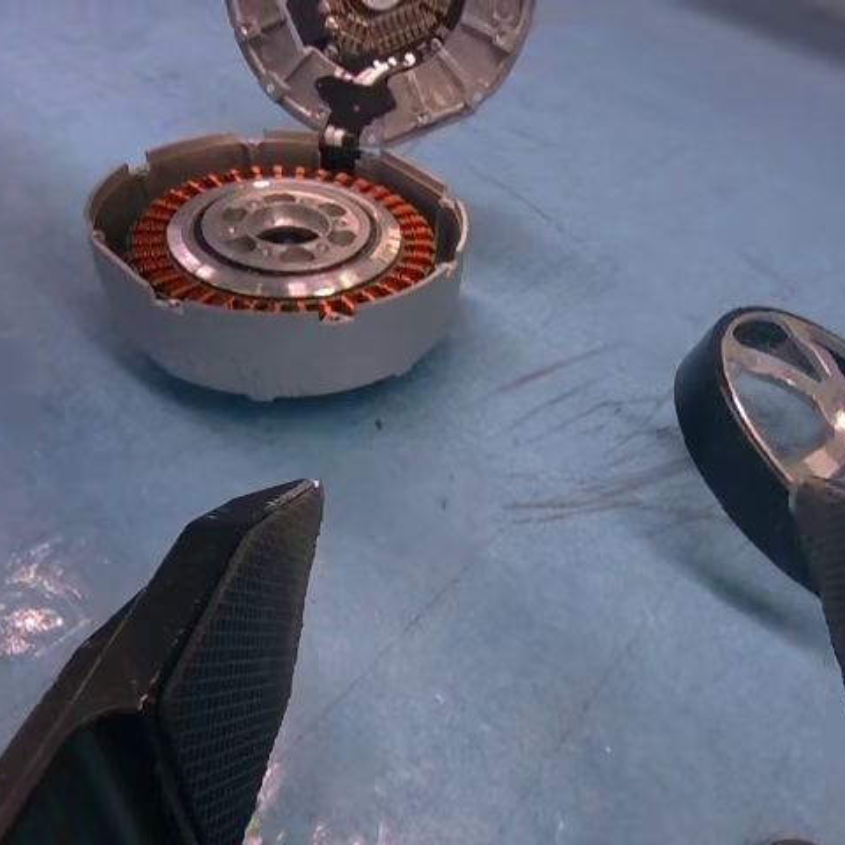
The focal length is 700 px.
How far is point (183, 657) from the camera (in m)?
0.063
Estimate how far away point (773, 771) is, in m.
0.139
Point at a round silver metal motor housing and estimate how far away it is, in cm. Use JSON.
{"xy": [266, 356], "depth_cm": 16.7}
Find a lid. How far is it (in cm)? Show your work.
Pixel: (442, 53)
Endpoints: (256, 73), (507, 73)
Size in pixels = 507 - 256 = 251 px
True size ~ 7.8 cm
Depth = focal length * true size / size in pixels = 700 * 7.8 / 251 = 21.8 cm
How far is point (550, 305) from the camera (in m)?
0.236
